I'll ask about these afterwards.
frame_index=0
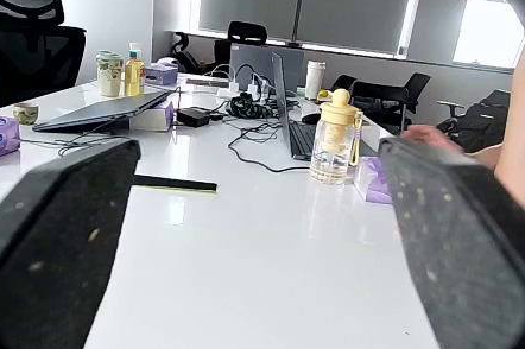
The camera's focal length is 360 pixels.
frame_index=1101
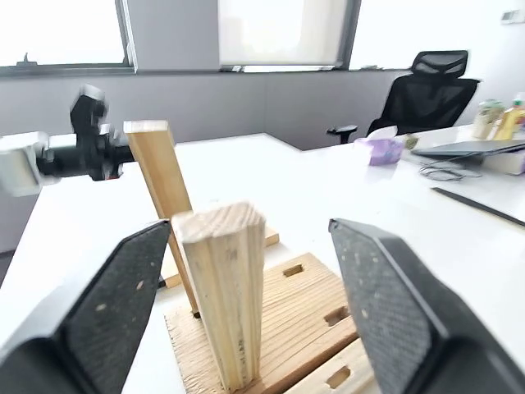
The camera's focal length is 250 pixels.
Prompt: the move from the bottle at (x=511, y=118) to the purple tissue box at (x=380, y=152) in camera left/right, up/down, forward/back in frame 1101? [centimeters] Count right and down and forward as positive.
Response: -55.6, +15.9, -13.4

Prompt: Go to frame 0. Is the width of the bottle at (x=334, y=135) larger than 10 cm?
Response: no

